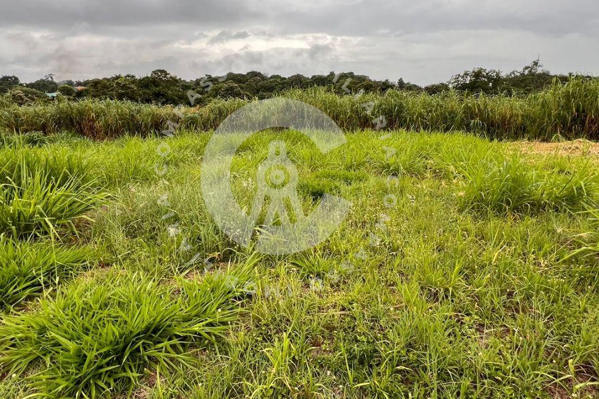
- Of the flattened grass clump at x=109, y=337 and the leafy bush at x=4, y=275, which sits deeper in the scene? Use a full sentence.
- From the camera's viewpoint, the farther of the flattened grass clump at x=109, y=337 and the leafy bush at x=4, y=275 is the leafy bush.
